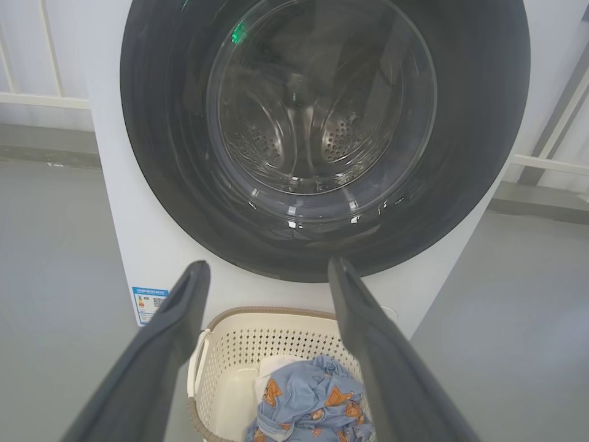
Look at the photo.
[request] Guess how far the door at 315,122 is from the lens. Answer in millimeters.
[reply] 445 millimeters.
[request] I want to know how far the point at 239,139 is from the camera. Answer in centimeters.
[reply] 43.0 centimeters.
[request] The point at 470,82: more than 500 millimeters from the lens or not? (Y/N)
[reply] N.
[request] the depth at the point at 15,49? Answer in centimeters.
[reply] 93.2 centimeters.
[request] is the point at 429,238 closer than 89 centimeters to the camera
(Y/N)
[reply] Y.
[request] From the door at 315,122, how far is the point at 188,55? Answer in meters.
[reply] 0.192 meters.
